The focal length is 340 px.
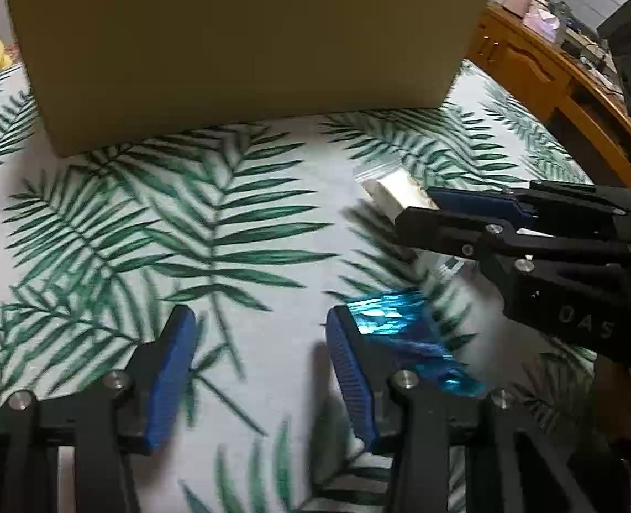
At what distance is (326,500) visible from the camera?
4.18 inches

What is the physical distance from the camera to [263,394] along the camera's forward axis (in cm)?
12.3

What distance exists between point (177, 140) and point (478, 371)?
0.21 metres

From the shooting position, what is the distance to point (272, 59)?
17.0cm

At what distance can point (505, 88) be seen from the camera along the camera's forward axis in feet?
3.82

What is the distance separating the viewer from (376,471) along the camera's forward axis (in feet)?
0.38

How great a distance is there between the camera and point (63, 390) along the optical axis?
0.10 metres

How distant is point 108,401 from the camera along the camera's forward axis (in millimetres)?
63

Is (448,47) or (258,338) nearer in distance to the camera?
(258,338)

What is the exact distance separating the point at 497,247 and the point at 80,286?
0.17m

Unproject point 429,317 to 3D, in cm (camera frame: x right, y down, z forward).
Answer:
(5.4, 2.9, 15.2)

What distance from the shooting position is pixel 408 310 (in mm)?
153

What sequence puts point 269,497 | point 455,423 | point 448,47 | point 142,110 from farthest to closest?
point 448,47, point 142,110, point 269,497, point 455,423

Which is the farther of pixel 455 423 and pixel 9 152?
pixel 9 152

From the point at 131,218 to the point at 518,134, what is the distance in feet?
1.17

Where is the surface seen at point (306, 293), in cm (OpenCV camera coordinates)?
(-0.4, 1.6, 15.1)

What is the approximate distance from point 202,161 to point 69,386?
0.448 ft

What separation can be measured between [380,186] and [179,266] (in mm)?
103

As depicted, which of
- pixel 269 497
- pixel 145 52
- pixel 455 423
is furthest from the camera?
pixel 145 52

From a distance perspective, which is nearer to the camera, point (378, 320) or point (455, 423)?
point (455, 423)

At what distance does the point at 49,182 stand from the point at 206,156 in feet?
0.32

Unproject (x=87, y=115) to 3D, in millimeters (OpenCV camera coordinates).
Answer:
(-124, -77, 144)

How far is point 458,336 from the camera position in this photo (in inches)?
6.16
